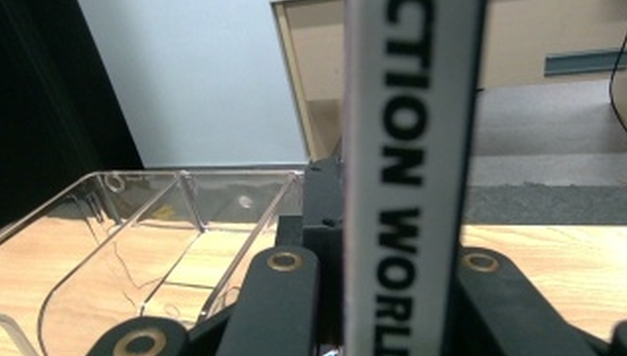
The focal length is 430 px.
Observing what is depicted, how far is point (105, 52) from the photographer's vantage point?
5.190 ft

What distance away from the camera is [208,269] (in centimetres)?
40.0

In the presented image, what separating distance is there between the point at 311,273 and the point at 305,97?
57.09 inches

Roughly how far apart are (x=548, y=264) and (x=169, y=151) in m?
1.641

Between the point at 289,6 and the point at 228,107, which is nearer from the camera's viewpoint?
the point at 289,6

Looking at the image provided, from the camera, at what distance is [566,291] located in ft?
1.002

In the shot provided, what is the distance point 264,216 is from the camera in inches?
10.22

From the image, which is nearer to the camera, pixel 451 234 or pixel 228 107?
pixel 451 234

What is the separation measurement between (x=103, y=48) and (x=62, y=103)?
275 mm

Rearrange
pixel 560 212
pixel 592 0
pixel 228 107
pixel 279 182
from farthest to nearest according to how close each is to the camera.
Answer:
pixel 228 107
pixel 560 212
pixel 592 0
pixel 279 182

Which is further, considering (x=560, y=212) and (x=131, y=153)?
(x=131, y=153)

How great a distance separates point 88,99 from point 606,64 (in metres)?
1.623

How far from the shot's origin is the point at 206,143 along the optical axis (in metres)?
1.696

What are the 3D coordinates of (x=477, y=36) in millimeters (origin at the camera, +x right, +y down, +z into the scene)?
(15, -13, 38)

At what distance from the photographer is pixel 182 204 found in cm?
28.6

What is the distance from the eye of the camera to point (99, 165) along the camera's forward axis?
1.590 metres

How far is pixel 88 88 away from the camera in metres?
1.492

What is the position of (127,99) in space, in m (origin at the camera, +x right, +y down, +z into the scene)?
(-0.724, -0.305, 1.678)

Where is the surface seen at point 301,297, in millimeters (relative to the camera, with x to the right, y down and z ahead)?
(-2, 18, 65)

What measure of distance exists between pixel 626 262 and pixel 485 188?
1.092 metres

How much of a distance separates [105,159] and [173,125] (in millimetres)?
272

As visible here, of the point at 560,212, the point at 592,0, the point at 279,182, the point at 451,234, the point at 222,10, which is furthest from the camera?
the point at 222,10

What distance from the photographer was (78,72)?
146.0 centimetres
